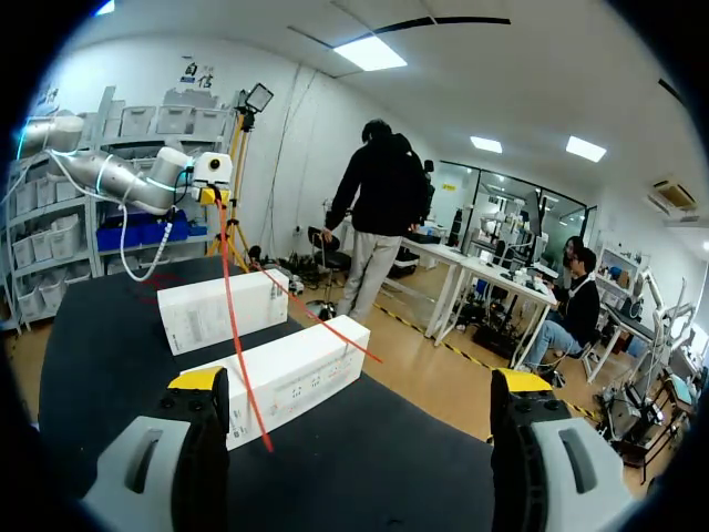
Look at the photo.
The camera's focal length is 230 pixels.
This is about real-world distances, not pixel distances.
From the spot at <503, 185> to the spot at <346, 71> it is 15 ft.
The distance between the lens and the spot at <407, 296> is 9 ft.
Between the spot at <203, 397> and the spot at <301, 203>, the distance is 10 ft.
